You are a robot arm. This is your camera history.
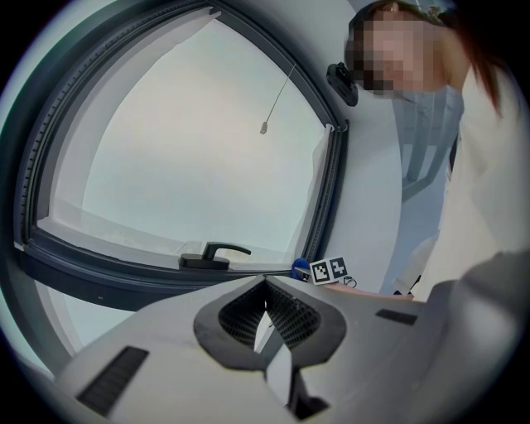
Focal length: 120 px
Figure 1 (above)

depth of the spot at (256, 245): 39 cm
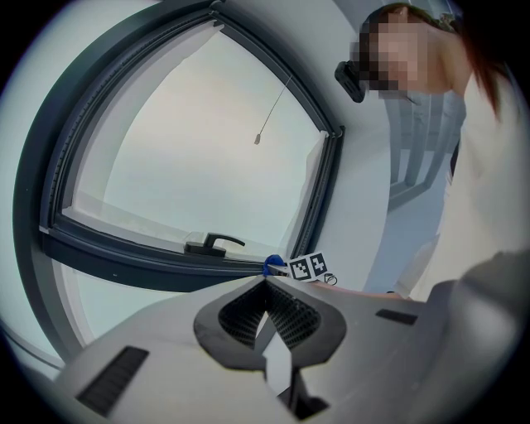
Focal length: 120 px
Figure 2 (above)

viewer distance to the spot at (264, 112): 38 cm
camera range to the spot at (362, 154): 49 cm
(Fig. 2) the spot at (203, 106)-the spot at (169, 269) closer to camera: the spot at (169, 269)
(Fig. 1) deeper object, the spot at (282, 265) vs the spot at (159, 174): the spot at (282, 265)
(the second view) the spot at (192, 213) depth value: 31 cm
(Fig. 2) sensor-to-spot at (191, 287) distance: 27 cm
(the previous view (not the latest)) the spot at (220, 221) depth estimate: 30 cm
